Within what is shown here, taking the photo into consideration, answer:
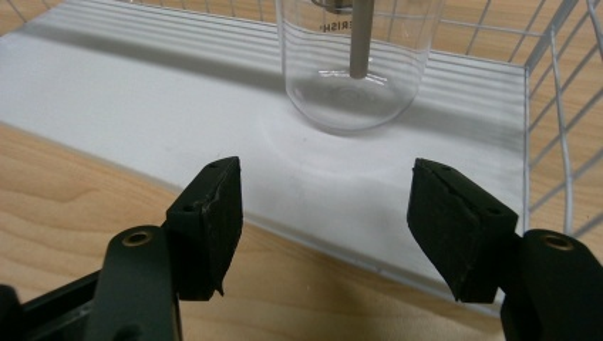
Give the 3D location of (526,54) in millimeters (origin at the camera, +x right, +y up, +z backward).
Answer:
(162, 83, -219)

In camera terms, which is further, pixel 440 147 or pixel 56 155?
pixel 56 155

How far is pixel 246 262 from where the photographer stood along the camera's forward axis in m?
0.142

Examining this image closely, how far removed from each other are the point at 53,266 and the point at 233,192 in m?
0.121

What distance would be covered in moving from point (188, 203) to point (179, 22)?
23.1cm

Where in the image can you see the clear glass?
(353, 67)

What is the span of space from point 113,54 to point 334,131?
0.595ft

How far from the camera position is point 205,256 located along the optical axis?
0.071m

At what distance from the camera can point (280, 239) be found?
0.486 ft

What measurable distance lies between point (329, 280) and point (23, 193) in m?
0.178

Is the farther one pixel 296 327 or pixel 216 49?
pixel 216 49

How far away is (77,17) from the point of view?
26.8cm

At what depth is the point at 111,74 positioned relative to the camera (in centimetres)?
21.3

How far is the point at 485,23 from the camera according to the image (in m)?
0.249

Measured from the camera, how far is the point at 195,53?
220 mm

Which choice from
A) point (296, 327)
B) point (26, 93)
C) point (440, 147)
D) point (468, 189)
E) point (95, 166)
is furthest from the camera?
point (26, 93)

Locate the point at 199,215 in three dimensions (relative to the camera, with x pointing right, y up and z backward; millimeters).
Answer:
(-22, -10, -68)

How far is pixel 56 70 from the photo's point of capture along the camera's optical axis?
221 mm
